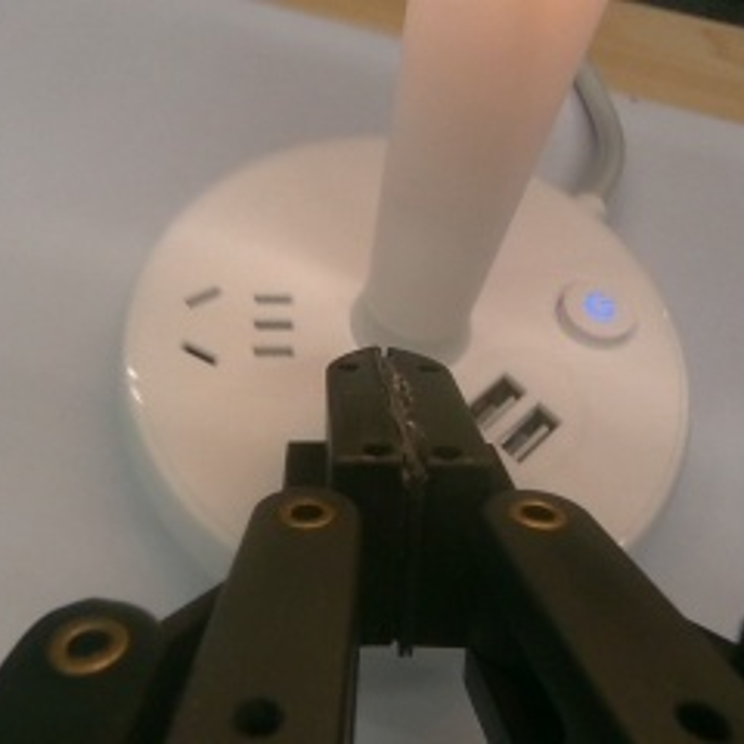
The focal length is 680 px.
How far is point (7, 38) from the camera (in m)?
0.225
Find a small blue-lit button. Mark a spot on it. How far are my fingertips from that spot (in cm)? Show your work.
Where the fingertips would meet: at (368, 410), depth ≈ 11.2 cm
Small blue-lit button: at (596, 317), depth ≈ 13.9 cm
Forward = object depth - fingertip depth = 13.9 - 11.2 = 2.7 cm
Right of the fingertips ≈ 5.0 cm
Down from the fingertips ≈ -1.8 cm
Total distance = √(forward² + right² + down²) = √(2.7² + 5.0² + (-1.8)²) = 6.0 cm
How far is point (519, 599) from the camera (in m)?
0.063
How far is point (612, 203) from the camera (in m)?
0.203
